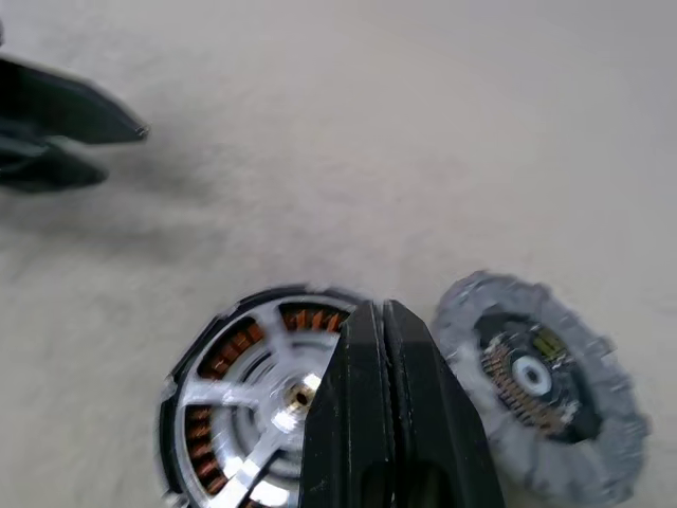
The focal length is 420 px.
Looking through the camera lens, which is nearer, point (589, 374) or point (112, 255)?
point (589, 374)

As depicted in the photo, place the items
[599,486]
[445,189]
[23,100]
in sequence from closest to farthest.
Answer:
1. [599,486]
2. [23,100]
3. [445,189]

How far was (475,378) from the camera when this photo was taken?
12.1cm

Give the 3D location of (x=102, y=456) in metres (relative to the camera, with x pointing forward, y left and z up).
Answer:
(0.126, 0.072, -0.063)

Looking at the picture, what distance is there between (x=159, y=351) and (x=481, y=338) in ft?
0.37

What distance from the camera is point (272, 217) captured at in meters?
0.20

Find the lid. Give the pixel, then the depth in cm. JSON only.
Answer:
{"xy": [534, 395], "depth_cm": 12.0}

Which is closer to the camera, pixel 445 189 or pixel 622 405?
pixel 622 405

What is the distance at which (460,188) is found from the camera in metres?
0.22

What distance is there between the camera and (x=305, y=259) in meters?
0.19

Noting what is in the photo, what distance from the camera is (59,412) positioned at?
13.5 centimetres

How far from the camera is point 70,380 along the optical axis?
0.470 ft

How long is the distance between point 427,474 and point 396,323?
32mm

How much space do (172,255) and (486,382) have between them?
0.14 m

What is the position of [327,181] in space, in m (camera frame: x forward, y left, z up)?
(0.220, 0.004, 0.038)

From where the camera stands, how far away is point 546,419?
0.12m

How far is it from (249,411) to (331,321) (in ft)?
0.12

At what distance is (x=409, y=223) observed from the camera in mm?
202
